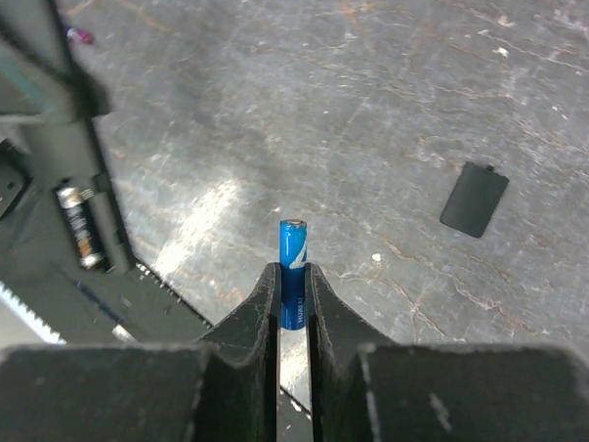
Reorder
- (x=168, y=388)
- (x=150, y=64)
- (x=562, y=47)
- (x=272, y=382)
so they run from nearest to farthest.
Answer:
(x=168, y=388), (x=272, y=382), (x=562, y=47), (x=150, y=64)

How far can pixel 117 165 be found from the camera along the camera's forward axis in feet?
1.205

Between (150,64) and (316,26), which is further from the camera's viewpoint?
(150,64)

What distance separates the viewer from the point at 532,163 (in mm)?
318

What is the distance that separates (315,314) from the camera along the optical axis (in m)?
0.095

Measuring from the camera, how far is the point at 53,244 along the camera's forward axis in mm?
378

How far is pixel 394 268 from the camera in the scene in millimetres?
338

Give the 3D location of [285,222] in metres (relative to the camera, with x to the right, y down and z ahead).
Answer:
(-0.003, 0.001, 0.140)

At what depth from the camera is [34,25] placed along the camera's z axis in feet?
0.492

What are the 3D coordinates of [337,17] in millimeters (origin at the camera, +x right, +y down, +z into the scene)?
(38, -178, 333)

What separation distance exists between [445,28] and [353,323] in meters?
0.321

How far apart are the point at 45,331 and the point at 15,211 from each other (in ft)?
0.408

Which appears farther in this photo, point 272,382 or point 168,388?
point 272,382

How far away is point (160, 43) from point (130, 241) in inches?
9.54

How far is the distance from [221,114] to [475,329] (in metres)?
0.297

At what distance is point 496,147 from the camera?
0.321m

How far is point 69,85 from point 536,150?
0.337m

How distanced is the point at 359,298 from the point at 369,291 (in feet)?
0.035

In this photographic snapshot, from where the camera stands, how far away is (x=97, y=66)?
365 mm

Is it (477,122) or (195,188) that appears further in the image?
(195,188)

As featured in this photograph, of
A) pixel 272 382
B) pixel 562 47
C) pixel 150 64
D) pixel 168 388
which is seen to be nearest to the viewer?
pixel 168 388

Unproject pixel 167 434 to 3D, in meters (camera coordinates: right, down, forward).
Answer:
(-0.010, 0.017, 0.030)

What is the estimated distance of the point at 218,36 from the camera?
34.8 cm
